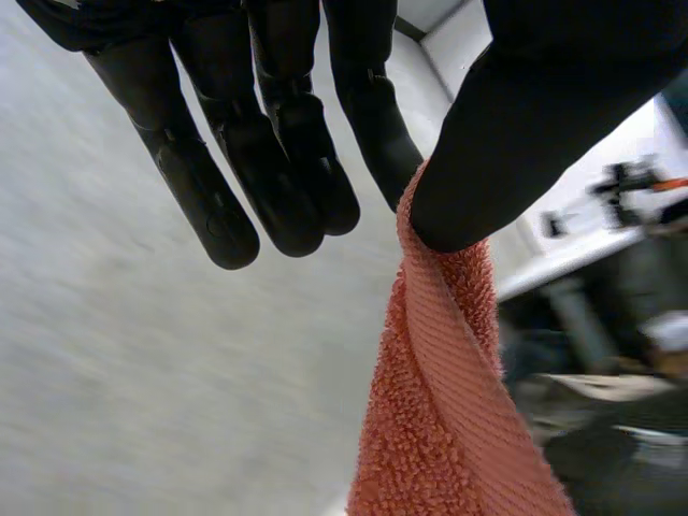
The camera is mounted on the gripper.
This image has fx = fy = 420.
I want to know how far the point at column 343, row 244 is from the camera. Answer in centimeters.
118.0 centimeters.
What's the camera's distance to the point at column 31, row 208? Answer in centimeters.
64.6 centimeters.
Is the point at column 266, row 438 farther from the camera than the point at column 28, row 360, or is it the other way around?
The point at column 266, row 438.
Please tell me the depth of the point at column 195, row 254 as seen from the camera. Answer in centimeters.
82.1 centimeters.
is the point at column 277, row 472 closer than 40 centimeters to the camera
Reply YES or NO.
NO.
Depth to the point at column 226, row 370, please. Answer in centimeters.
76.8 centimeters.
